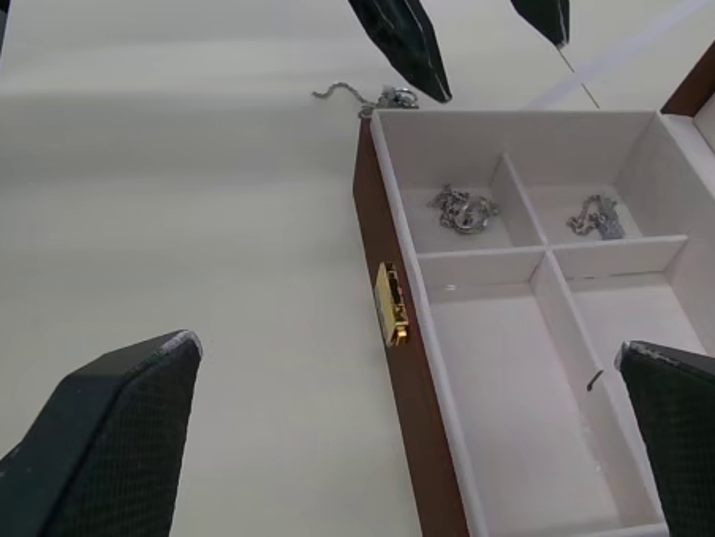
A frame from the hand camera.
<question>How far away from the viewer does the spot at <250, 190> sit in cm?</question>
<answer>Around 34.6 cm.</answer>
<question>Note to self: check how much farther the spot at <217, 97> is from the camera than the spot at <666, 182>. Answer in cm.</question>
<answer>Around 5.5 cm.</answer>
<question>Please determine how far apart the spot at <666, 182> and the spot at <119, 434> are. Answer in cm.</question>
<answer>Around 34.3 cm.</answer>
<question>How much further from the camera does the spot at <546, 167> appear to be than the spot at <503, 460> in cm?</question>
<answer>Around 10.4 cm.</answer>
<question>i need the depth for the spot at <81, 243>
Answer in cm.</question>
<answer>Around 31.3 cm.</answer>
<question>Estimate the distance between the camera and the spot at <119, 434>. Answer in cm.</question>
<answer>Around 6.9 cm.</answer>
